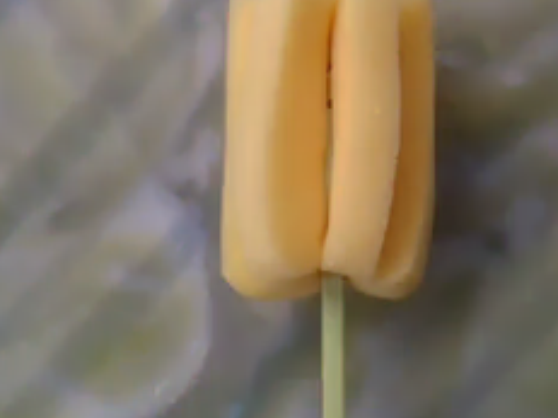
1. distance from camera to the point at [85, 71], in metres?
0.288 metres
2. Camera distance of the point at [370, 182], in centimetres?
18.4 centimetres
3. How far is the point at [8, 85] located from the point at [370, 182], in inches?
5.5 inches
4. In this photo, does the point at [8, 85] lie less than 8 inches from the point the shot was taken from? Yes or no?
No
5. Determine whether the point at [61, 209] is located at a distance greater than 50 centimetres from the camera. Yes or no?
No
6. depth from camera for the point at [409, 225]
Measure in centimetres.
19.3 centimetres
